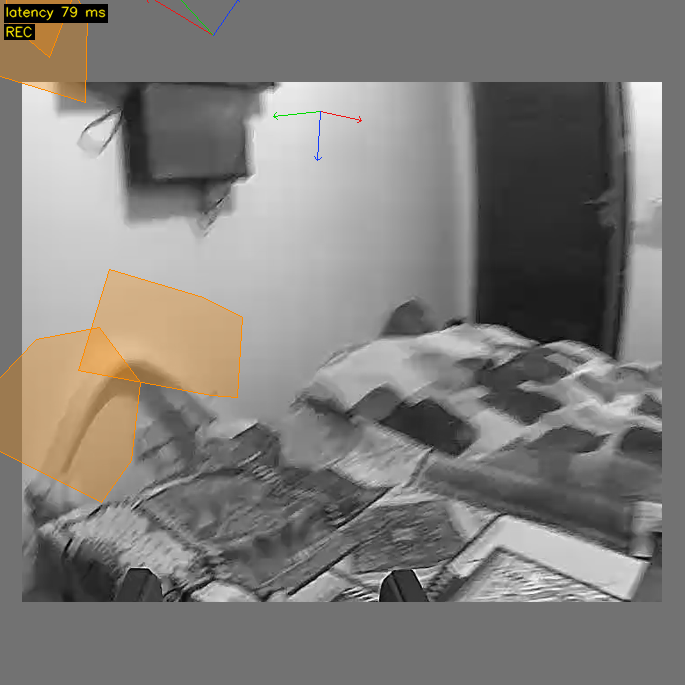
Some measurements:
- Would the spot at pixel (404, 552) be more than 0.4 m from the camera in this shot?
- Yes
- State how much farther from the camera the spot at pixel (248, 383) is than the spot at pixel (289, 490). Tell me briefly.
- Around 1.07 m, I think.
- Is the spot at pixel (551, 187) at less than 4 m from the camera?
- Yes
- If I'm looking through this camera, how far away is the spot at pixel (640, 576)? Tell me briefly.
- The camera is 0.58 m from the spot at pixel (640, 576).
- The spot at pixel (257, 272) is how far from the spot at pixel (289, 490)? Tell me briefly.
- Roughly 1.14 m in a straight line.
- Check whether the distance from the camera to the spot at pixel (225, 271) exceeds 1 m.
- Yes
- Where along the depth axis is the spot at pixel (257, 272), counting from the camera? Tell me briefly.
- The spot at pixel (257, 272) sits about 1.81 m away.
